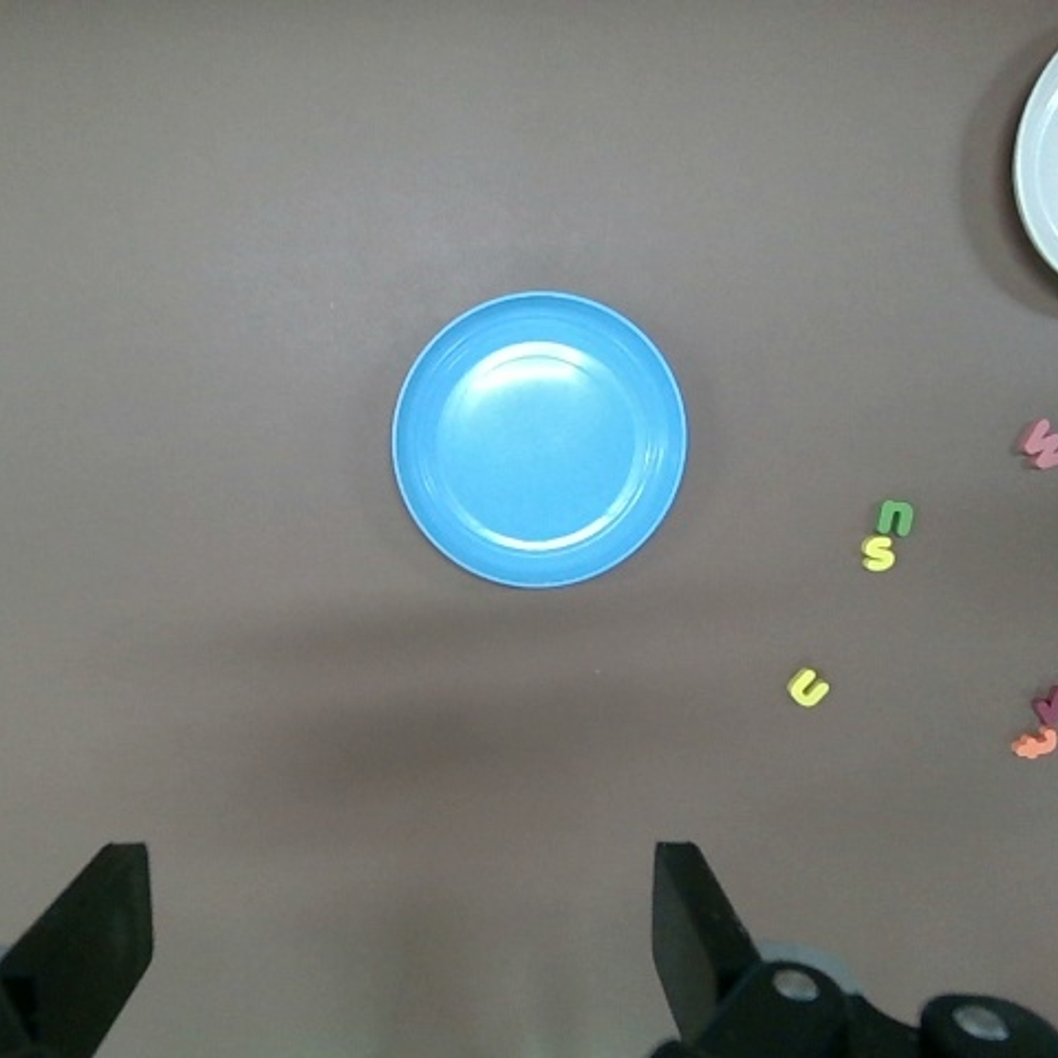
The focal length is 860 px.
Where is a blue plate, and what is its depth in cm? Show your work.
Position in the image: (543, 417)
Edges: (434, 544), (643, 336)
Apparent span = sqrt((643 - 434)^2 + (544 - 336)^2) = 295 px
Physical span: about 19.7 cm
Distance = focal length * physical span / apparent span = 860 * 19.7 / 295 = 57.4 cm
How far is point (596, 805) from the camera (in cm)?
63.8
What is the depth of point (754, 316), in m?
0.585
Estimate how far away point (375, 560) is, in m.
0.609
